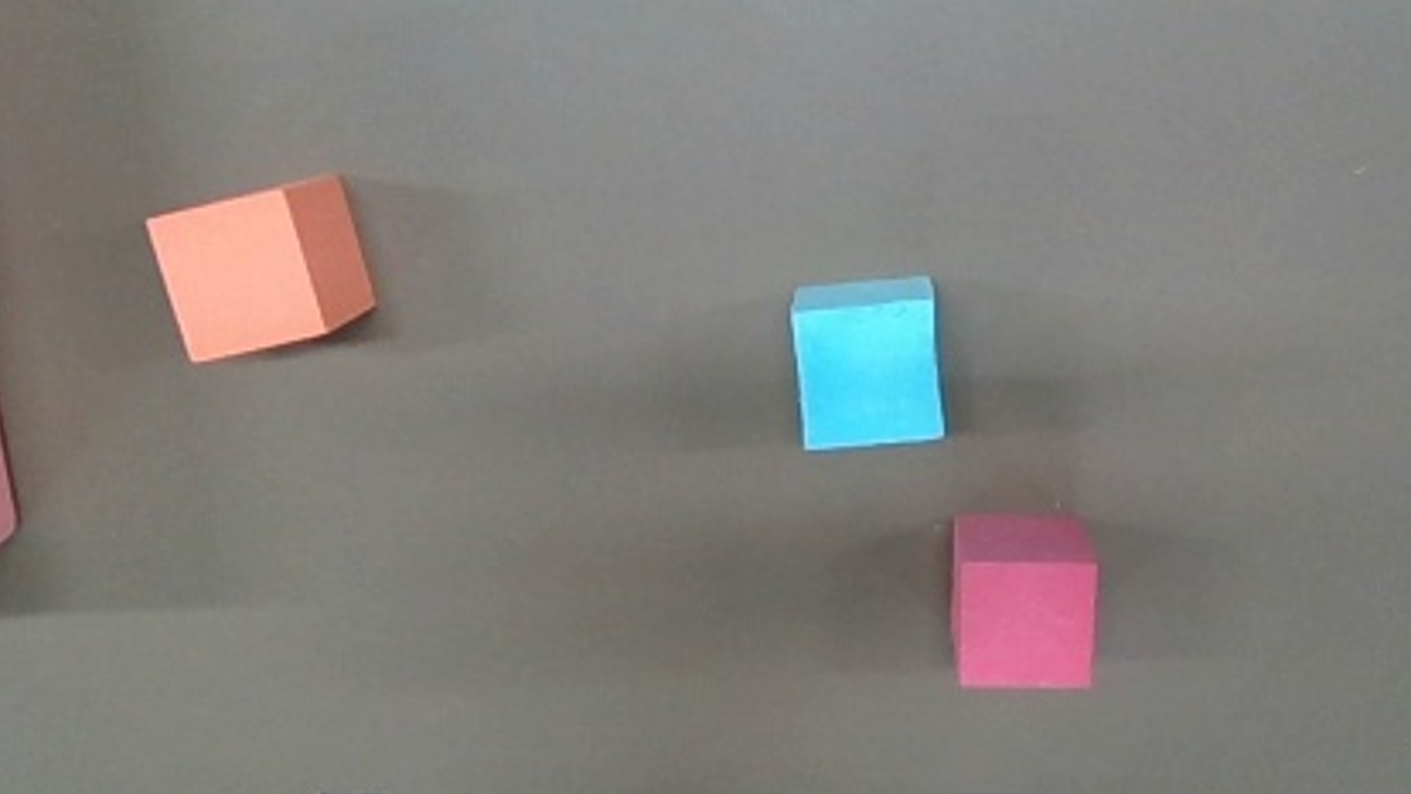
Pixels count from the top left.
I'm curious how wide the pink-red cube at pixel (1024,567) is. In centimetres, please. About 6.1 centimeters, judging by the image.
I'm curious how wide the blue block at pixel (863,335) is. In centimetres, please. About 5.6 centimeters, judging by the image.
